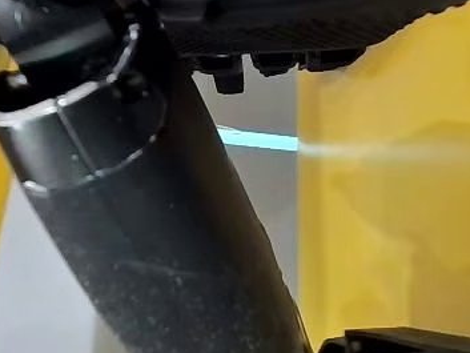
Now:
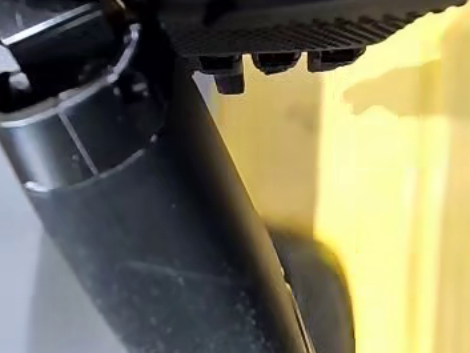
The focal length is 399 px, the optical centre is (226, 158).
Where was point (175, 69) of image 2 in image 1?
on the gripper
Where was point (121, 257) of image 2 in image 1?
on the gripper
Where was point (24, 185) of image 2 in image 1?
on the gripper
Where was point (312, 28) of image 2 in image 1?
on the gripper
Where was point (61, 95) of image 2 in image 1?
on the gripper
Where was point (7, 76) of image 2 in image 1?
on the gripper
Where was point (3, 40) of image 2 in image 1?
on the gripper
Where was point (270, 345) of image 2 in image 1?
on the gripper
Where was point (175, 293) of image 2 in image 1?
on the gripper
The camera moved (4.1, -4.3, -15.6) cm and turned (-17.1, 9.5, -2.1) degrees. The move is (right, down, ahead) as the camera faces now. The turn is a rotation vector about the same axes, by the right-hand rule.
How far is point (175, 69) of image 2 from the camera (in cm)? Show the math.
Match in image 1: it moves with the camera, so can't triangulate
Depth: about 6.1 cm
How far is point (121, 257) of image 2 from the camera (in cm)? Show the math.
Match in image 1: it moves with the camera, so can't triangulate
Depth: about 6.2 cm
